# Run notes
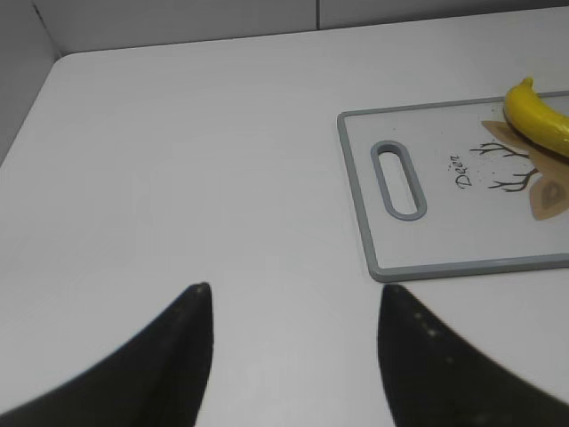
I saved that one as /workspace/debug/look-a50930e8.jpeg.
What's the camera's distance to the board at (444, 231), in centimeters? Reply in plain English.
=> 39.4 cm from the camera.
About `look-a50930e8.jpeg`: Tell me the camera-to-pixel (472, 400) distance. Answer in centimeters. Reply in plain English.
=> It's about 6.7 cm away.
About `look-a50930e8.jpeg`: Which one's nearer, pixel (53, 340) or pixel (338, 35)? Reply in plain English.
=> Pixel (53, 340), it seems.
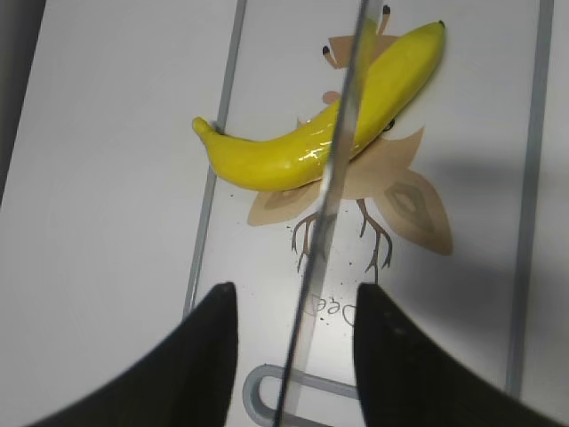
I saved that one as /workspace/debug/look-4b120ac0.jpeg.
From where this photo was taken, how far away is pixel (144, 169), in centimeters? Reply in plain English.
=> Estimated at 34.9 cm.
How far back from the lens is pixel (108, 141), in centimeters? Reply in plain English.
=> Pixel (108, 141) sits about 36.3 cm away.
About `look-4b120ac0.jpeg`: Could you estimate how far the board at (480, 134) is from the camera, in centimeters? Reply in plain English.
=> I'd estimate 27.5 cm.
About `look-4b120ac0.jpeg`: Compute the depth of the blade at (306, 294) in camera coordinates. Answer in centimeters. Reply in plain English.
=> It's roughly 29.0 cm from the lens.
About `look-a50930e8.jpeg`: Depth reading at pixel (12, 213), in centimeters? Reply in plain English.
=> 45.1 cm.
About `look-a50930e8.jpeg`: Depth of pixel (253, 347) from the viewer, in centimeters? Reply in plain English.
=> It's about 34.3 cm away.
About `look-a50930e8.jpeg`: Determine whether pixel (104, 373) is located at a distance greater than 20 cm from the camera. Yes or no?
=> No
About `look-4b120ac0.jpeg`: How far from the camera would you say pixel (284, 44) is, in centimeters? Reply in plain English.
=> Approximately 32.2 cm.
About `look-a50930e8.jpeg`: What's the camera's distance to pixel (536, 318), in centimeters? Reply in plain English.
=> That's 34.5 cm.
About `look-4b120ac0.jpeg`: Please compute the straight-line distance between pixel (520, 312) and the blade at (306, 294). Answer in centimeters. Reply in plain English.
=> Estimated: 12.8 cm.
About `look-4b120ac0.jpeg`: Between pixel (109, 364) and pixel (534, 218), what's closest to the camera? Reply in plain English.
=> pixel (534, 218)
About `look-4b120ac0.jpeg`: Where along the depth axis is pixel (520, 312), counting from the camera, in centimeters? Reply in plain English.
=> Roughly 25.6 cm from the viewpoint.
